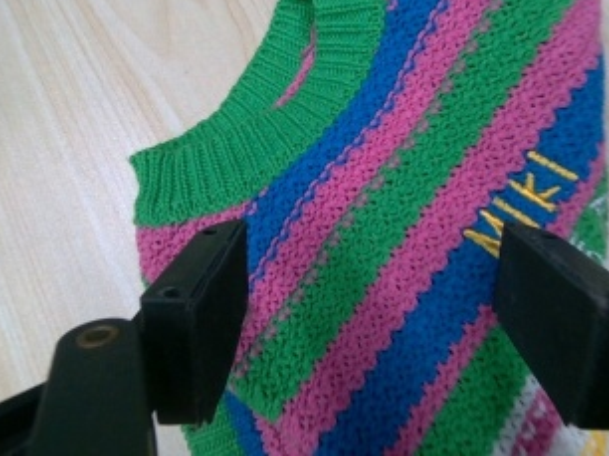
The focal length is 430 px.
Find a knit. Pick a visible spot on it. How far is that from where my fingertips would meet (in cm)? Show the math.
Where the fingertips would meet: pixel (364, 242), depth ~ 11.2 cm
Knit: pixel (403, 132), depth ~ 12.5 cm
Ahead = object depth - fingertip depth = 12.5 - 11.2 = 1.3 cm
Right of the fingertips ~ 1.2 cm
Down from the fingertips ~ -3.1 cm
Total distance = sqrt(ahead**2 + right**2 + down**2) = sqrt(1.3**2 + 1.2**2 + (-3.1)**2) = 3.6 cm
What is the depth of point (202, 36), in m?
0.162
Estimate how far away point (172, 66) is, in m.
0.161
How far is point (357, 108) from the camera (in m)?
0.131
